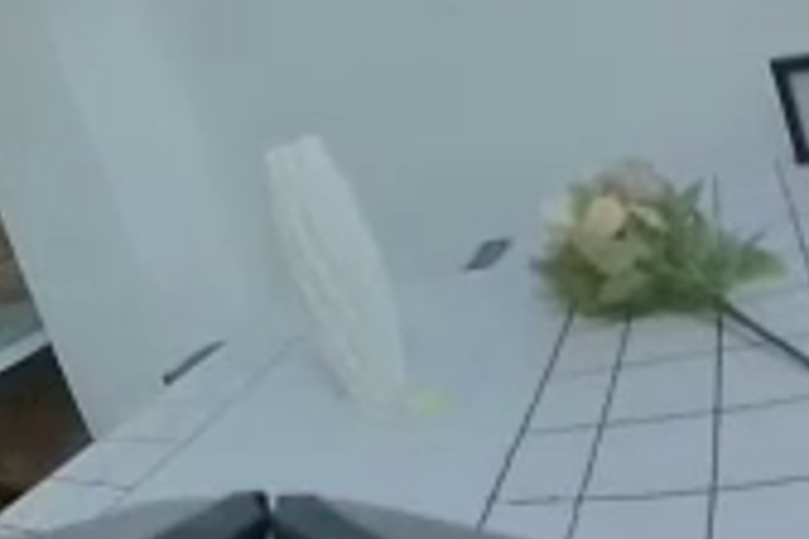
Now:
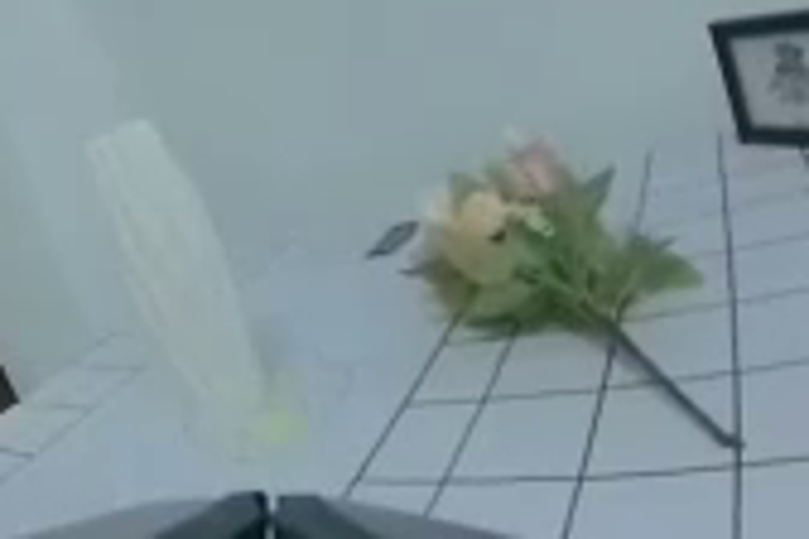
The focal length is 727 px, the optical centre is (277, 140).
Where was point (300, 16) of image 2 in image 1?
[386, 54]
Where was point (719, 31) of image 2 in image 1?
[779, 66]
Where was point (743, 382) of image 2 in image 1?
out of view
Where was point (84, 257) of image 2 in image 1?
[166, 279]
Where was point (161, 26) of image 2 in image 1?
[247, 61]
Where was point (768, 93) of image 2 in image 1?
out of view
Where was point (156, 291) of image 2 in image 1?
[325, 283]
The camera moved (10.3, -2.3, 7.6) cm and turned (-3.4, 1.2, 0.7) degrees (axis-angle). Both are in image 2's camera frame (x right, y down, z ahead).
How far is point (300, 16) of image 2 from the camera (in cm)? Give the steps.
In image 1: (386, 54)
Lens distortion: small
Without the rotation = (386, 54) rotated by (3.4, -1.2, -0.7) degrees = (370, 9)
Shift in x = 370 - 300 = 70 px
Pixels from centre = 370 - 277 = 93 px
Depth = (focal length * move right - pixels from centre * move ahead) / shift = (727 * 10.3 - 93 * 7.6) / 70 = (7488.1 - 706.8) / 70 = 6781.3 / 70 = 96.9 cm
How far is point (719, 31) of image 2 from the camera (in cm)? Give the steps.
In image 1: (779, 66)
Lens distortion: too large to triangulate
Estimated depth ≈ 56.8 cm
